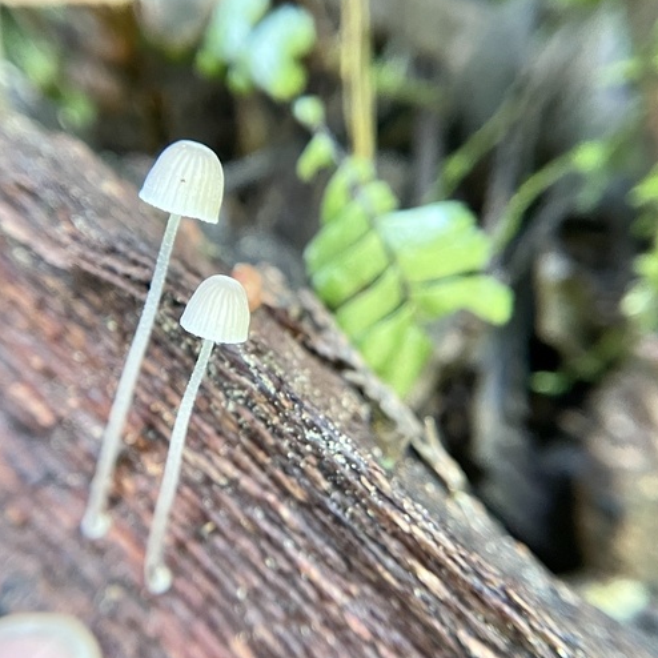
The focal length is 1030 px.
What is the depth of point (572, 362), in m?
0.102
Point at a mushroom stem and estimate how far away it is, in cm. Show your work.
Position in the image: (123, 394)
Edge pixels: (88, 537), (175, 215)
Size in the image = √((175 - 88)² + (537 - 215)²) = 334 px
Real size ≈ 2.1 cm
Distance from the camera = focal length × real size / size in the image = 1030 × 2.1 / 334 = 6.5 cm
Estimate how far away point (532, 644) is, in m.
0.063
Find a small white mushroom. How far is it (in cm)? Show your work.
Position in the image: (177, 197)
Edge pixels: (88, 536), (195, 140)
Size in the image = √((195 - 88)² + (536 - 140)²) = 410 px
Real size ≈ 2.5 cm
Distance from the camera = focal length × real size / size in the image = 1030 × 2.5 / 410 = 6.3 cm
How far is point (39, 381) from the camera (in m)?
0.066
